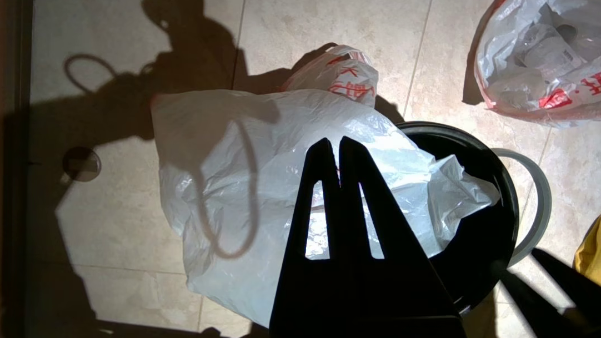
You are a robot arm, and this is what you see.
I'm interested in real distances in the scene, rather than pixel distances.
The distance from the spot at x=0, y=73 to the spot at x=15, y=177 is 15.9 cm.
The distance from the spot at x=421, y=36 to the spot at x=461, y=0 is 8.9 cm.
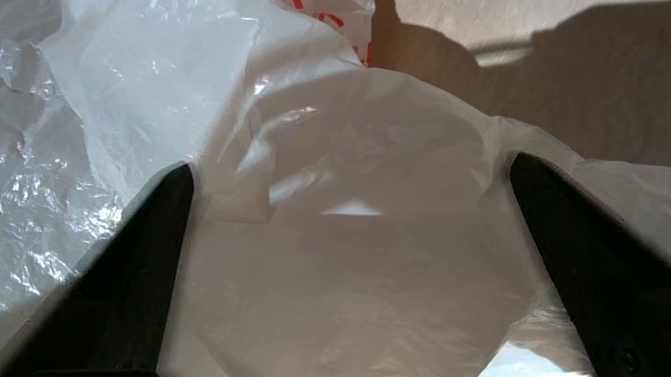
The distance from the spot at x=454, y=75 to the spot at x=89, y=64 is 18.3 cm.
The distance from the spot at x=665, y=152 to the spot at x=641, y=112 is 2.0 cm.
